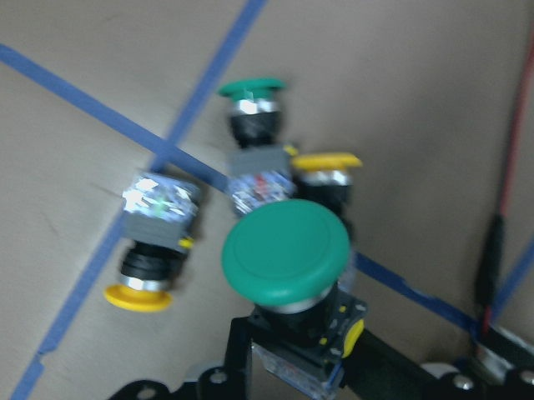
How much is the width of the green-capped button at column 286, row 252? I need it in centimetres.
Somewhere near 3.9 centimetres.
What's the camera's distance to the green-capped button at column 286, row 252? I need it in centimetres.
Around 11.5 centimetres.
